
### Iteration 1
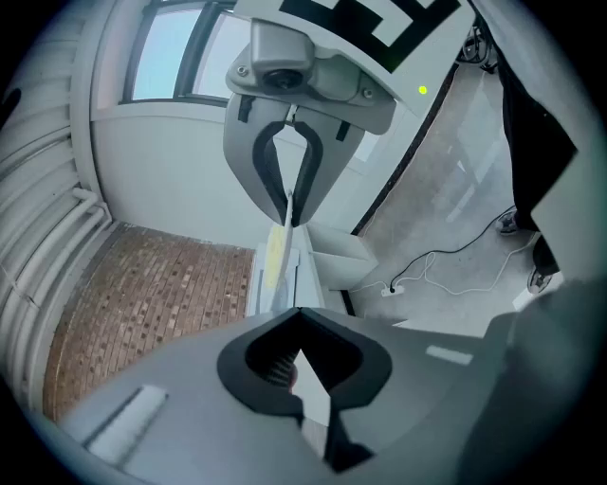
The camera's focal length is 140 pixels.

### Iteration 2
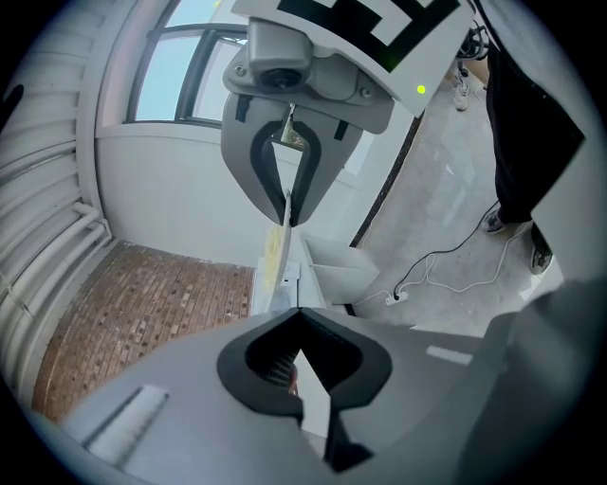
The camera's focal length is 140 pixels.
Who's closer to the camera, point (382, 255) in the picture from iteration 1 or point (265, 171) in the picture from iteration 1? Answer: Point (265, 171) in the picture from iteration 1.
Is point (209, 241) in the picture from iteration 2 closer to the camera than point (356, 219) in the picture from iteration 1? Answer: Yes.
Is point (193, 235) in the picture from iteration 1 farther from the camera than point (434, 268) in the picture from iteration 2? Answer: Yes.
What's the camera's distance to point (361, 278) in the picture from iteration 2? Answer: Approximately 1.098 m.
